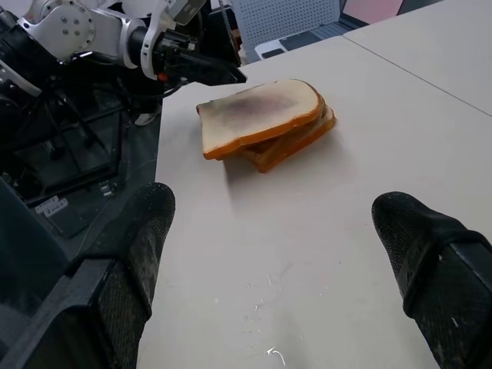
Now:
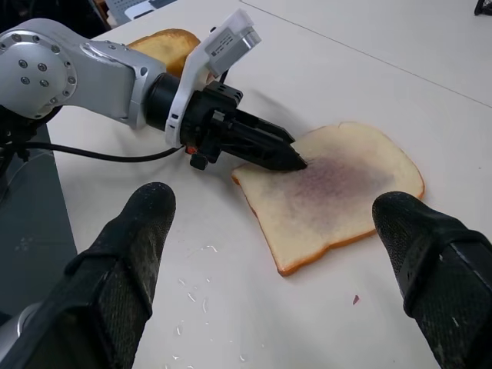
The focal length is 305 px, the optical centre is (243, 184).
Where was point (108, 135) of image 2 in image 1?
[206, 178]
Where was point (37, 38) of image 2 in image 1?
moved
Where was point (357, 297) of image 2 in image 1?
out of view
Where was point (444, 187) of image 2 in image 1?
out of view
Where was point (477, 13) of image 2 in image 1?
out of view
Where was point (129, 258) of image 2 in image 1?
on the gripper
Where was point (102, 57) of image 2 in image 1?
moved
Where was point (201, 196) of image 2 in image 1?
[282, 282]
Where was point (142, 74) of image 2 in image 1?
moved
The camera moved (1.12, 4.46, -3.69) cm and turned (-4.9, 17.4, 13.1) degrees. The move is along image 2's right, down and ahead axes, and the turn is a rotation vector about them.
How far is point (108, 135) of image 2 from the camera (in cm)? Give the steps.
In image 1: (206, 178)
Lens distortion: small
Corrected for the turn = (206, 178) rotated by (4.9, -17.4, -13.1) degrees = (102, 171)
Parallax in y = 171 - 135 = 36 px
Pixels from centre = 171 - 184 = -13 px
Depth = (focal length * move down - pixels from centre * move ahead) / parallax = (305 * 4.46 - (-13) * (-3.69)) / 36 = (1360.3 - 47.97) / 36 = 1312.33 / 36 = 36.5 cm
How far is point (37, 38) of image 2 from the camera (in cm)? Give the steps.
In image 1: it moved, so can't triangulate
Estimated depth ≈ 21.4 cm
